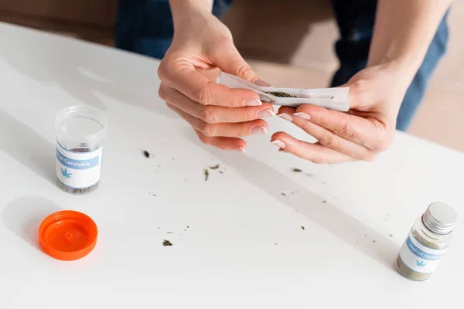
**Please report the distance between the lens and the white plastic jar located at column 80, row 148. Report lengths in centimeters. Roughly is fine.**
Roughly 61 centimeters.

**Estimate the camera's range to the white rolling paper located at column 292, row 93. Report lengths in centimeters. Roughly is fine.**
Estimated at 61 centimeters.

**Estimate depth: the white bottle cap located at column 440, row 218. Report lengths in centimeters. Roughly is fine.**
Estimated at 58 centimeters.

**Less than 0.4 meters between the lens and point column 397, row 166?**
no

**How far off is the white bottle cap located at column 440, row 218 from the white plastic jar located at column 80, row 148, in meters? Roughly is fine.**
approx 0.28 meters

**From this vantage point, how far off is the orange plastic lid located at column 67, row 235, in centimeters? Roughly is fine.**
It's 59 centimeters away.

